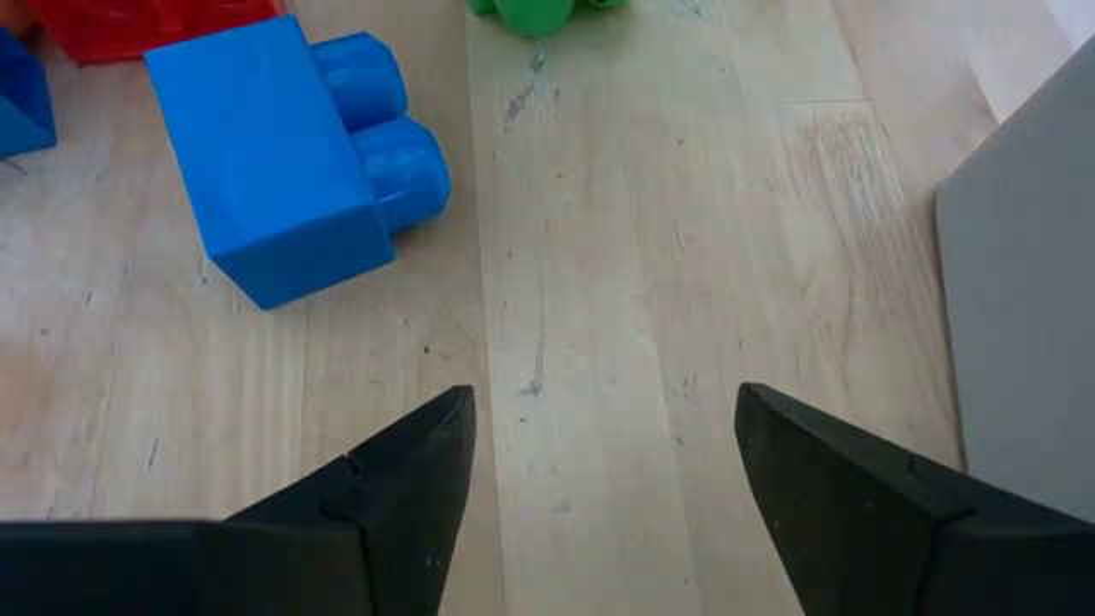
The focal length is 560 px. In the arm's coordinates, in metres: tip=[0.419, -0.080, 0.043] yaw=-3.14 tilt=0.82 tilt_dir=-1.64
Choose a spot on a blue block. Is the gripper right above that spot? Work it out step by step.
Blue block: at (293, 156)
Going straight down, the gripper lands at: (578, 447)
Error right in the image: about -0.072 m
Error up in the image: about 0.059 m
Image right, in the arm's axes = (cos(yaw), sin(yaw)) = (cos(-3.14), sin(-3.14)) = (-1.000, -0.002)
Image up, in the arm's axes = (-sin(yaw), cos(yaw)) = (0.002, -1.000)
Move = error right * image right + error up * image up = -0.072 * (-1.000, -0.002) + 0.059 * (0.002, -1.000) = (0.072, -0.059) m
Goal = tip + move = (0.419, -0.080) + (0.072, -0.059) = (0.491, -0.139) m
Length of the move = sqrt(0.072^2 + (-0.059)^2) = 0.093 m
Lined up (within 0.02 m)? 0.093 >= 0.02, so no
